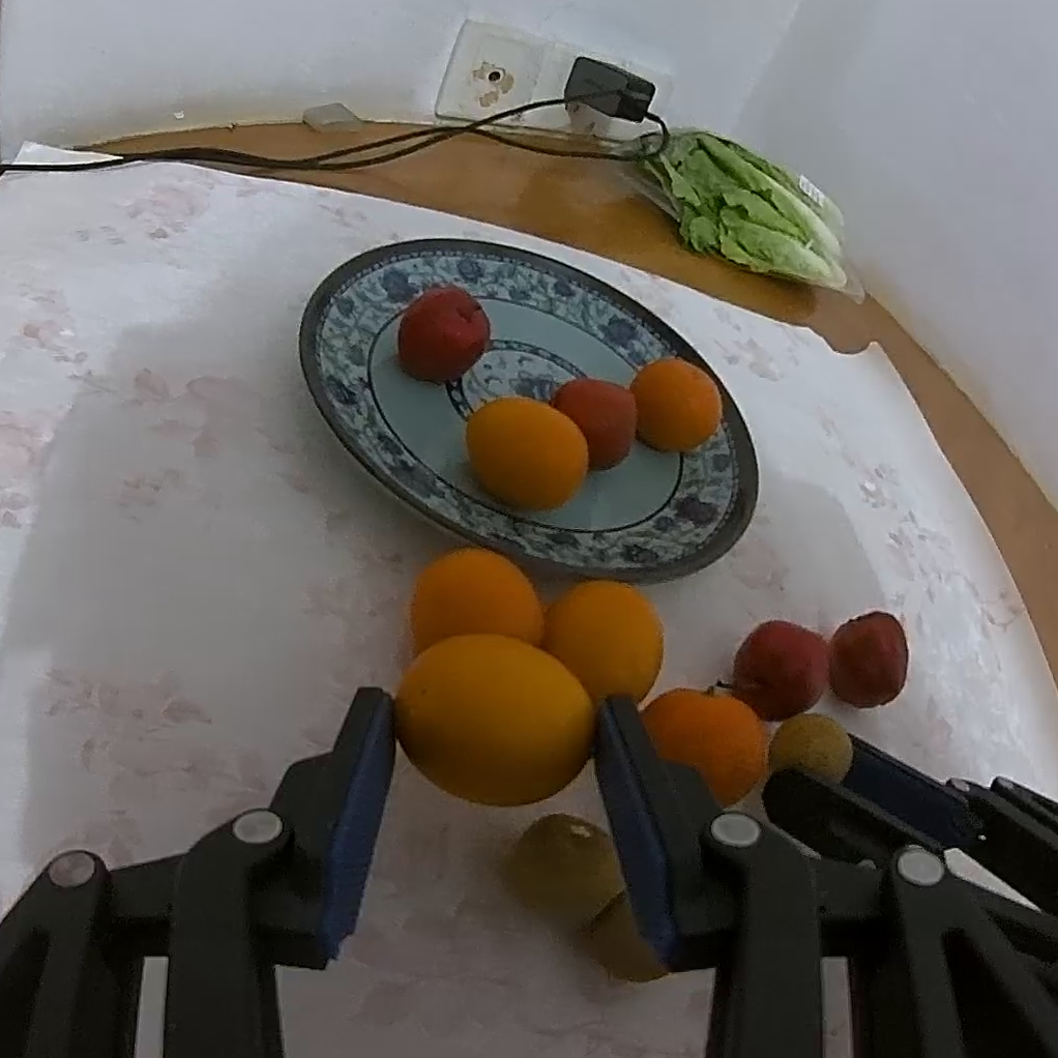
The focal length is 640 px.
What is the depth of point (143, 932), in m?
0.063
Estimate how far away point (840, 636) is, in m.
0.197
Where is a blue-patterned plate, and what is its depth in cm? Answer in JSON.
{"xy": [656, 517], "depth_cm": 21.3}
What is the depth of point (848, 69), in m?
0.470
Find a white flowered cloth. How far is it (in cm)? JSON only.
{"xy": [52, 568], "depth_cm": 13.7}
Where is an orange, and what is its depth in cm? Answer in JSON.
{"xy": [529, 457], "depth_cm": 17.9}
